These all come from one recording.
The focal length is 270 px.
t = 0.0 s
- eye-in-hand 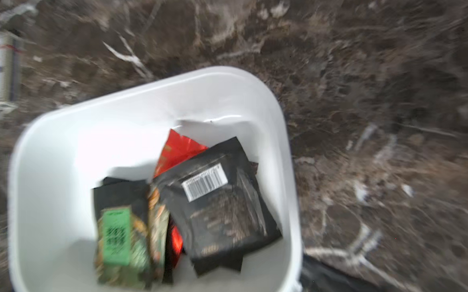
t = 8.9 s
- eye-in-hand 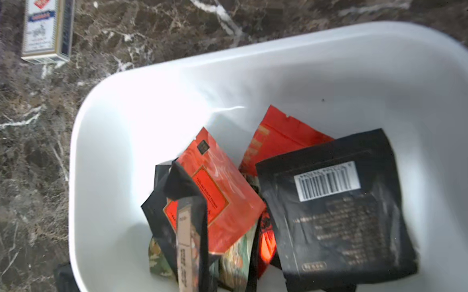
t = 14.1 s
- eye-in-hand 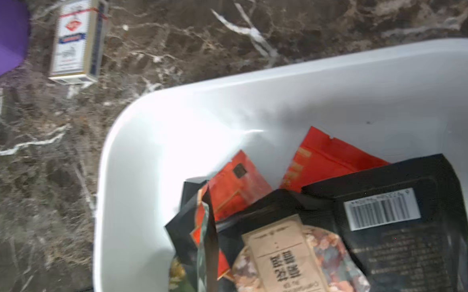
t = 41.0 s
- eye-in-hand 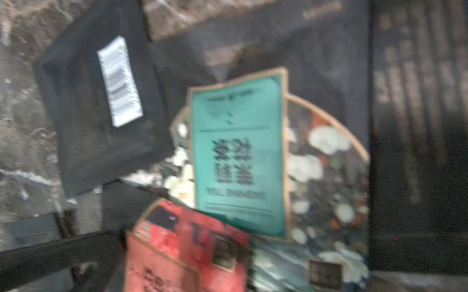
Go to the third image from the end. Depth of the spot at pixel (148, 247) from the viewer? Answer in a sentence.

The spot at pixel (148, 247) appears at a camera distance of 232mm.

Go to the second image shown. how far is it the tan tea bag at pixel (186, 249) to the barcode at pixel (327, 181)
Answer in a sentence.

The straight-line distance between the tan tea bag at pixel (186, 249) and the barcode at pixel (327, 181) is 111mm.

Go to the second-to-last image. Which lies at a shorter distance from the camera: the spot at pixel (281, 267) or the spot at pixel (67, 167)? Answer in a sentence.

Depth-wise, of the spot at pixel (281, 267) and the spot at pixel (67, 167), the nearer is the spot at pixel (281, 267).

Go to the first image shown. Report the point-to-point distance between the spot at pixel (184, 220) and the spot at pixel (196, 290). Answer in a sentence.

The Euclidean distance from the spot at pixel (184, 220) to the spot at pixel (196, 290) measures 53mm.

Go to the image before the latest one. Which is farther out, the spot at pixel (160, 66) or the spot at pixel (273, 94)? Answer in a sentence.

When the spot at pixel (160, 66) and the spot at pixel (273, 94) are compared by camera distance, the farther is the spot at pixel (160, 66).

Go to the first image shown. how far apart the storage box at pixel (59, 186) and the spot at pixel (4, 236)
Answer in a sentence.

The actual distance between the storage box at pixel (59, 186) and the spot at pixel (4, 236) is close to 127mm.

